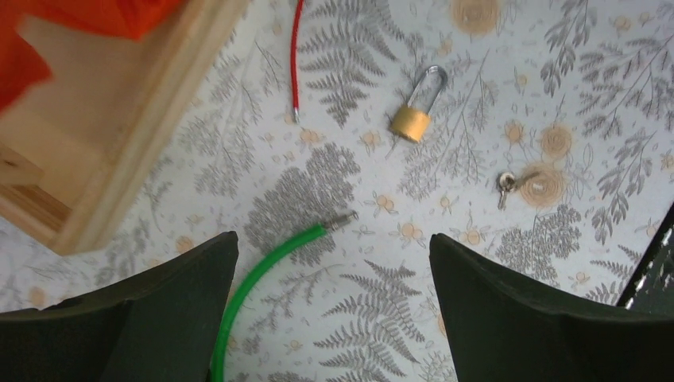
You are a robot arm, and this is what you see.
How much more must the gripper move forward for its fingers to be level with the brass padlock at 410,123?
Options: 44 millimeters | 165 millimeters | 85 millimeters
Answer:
165 millimeters
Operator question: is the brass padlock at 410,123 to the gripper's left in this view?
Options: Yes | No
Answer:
No
